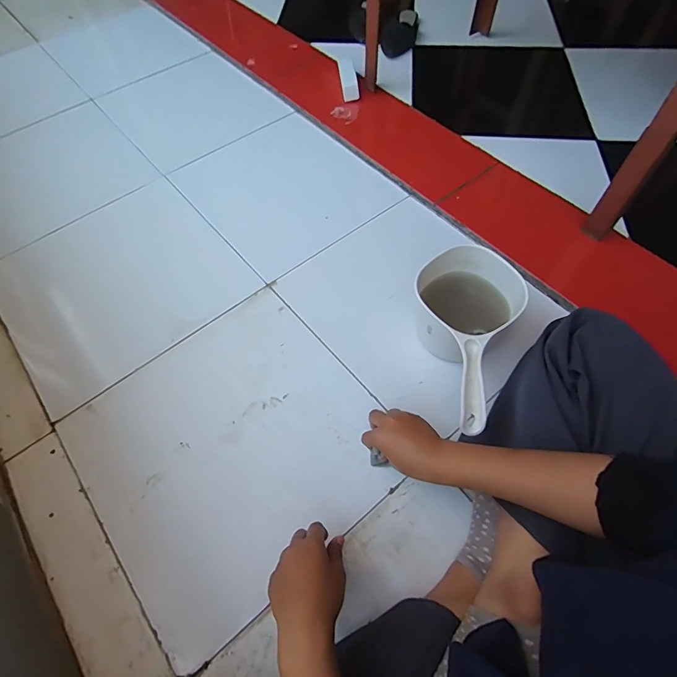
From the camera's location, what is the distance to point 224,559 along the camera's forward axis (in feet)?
1.740

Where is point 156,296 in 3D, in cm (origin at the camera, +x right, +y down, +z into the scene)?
(-33.3, -7.8, 75.1)

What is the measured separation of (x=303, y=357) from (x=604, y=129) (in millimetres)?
1235

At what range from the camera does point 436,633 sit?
0.428m

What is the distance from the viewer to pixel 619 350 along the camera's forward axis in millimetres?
457

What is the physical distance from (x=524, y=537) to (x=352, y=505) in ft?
0.712

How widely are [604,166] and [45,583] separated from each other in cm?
119.0

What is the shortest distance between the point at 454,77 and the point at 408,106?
0.615 m

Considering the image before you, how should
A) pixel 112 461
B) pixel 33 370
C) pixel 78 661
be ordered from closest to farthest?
1. pixel 78 661
2. pixel 112 461
3. pixel 33 370

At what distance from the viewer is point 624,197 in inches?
27.09

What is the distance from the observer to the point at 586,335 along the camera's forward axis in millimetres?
477

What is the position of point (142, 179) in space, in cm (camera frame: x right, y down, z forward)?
(-43.3, -35.1, 90.5)

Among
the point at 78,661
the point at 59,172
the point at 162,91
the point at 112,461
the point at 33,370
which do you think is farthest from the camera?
the point at 162,91

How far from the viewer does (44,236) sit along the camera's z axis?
2.757 ft

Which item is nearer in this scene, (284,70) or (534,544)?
(534,544)

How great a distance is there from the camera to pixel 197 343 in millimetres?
679

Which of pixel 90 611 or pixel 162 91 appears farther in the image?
pixel 162 91

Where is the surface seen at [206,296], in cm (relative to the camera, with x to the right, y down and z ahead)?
(-23.8, -7.7, 74.2)

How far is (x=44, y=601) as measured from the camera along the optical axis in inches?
19.96

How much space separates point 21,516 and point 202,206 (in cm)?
61.1

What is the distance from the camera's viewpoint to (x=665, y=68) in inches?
42.84

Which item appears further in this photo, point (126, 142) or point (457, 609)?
point (126, 142)

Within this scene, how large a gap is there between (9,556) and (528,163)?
1112 mm
